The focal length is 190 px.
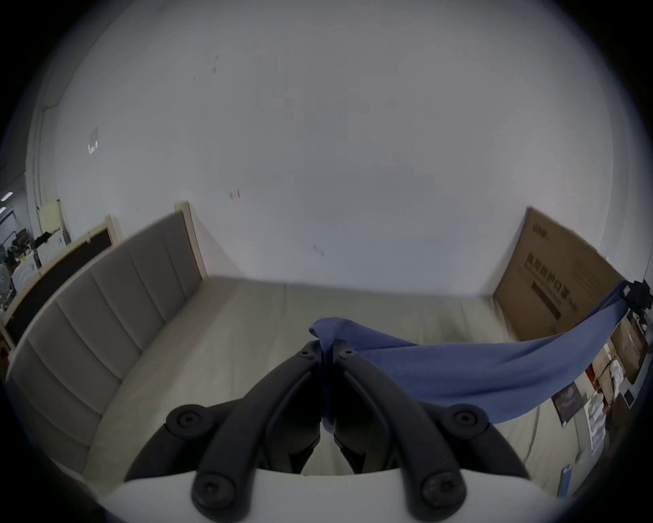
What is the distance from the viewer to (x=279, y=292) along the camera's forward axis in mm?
767

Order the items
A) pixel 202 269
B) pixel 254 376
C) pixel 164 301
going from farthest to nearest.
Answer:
pixel 202 269
pixel 164 301
pixel 254 376

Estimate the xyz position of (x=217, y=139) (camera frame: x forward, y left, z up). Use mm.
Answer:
(569, 423, 474)

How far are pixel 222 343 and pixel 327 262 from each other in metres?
0.503

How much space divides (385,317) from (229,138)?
0.886 metres

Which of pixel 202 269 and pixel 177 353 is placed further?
pixel 202 269

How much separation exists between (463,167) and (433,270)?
1.459 feet

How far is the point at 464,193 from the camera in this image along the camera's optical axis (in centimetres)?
58.8

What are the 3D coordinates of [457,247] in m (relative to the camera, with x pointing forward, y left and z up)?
(0.700, -0.554, 0.066)

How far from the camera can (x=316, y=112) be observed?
512 mm

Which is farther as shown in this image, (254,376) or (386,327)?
(386,327)

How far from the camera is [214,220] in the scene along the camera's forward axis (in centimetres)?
75.0

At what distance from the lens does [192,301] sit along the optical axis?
68.1 cm

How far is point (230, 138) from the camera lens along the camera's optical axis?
1.864ft

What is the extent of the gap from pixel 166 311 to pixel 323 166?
827 millimetres

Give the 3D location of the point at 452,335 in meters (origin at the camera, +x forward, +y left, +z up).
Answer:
(0.584, -0.464, -0.268)

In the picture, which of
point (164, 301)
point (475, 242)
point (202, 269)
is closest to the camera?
point (164, 301)

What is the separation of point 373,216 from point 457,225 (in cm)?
35.6

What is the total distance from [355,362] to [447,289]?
0.912m

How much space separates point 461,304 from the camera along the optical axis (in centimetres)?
72.4

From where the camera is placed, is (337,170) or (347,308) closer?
(337,170)

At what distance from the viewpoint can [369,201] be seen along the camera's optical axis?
0.657 meters

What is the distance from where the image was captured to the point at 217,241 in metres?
0.804
